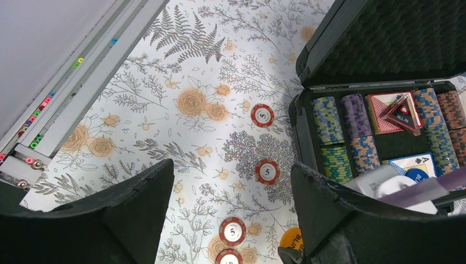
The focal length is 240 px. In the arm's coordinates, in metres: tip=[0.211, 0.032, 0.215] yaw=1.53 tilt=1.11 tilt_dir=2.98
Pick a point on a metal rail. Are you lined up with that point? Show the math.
Metal rail: at (82, 82)
Spot straight below the gripper: (198, 178)
Gap right in the image ~ -0.180 m
Gap up in the image ~ 0.142 m
Image right, in the arm's axes = (cos(yaw), sin(yaw)) = (cos(1.53), sin(1.53)) = (0.041, 0.999)
Image up, in the arm's axes = (-sin(yaw), cos(yaw)) = (-0.999, 0.041)
Move = gap right * image right + gap up * image up = -0.180 * (0.041, 0.999) + 0.142 * (-0.999, 0.041) = (-0.149, -0.174) m
Target = tip + move = (0.211, 0.032) + (-0.149, -0.174) = (0.062, -0.142) m
Distance to move = sqrt((-0.149)**2 + (-0.174)**2) = 0.229 m
Lined up (within 0.02 m)? 0.229 >= 0.02, so no
